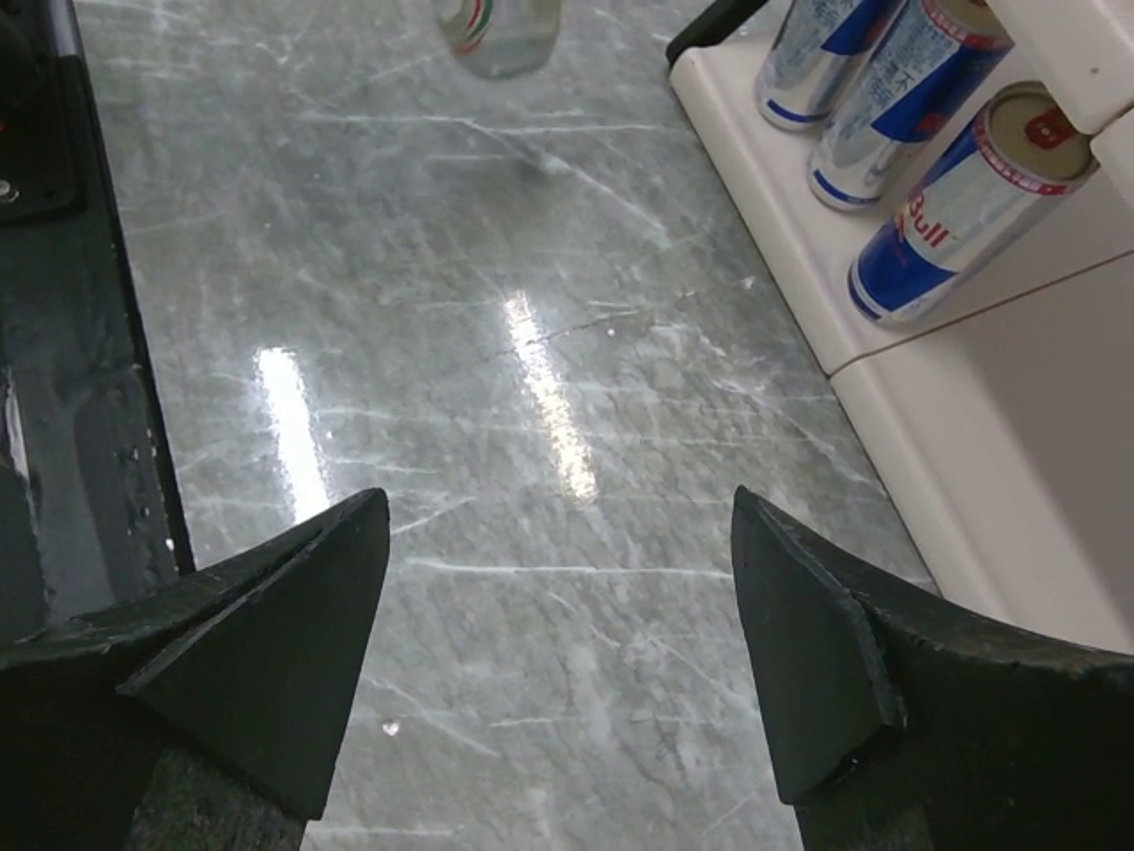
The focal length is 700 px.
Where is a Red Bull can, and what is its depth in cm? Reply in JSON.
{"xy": [1017, 160], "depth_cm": 28.3}
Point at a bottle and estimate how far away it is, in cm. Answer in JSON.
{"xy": [502, 39], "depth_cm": 33.5}
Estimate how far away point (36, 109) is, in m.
0.421
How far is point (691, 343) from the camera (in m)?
0.419
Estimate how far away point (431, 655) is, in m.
0.356
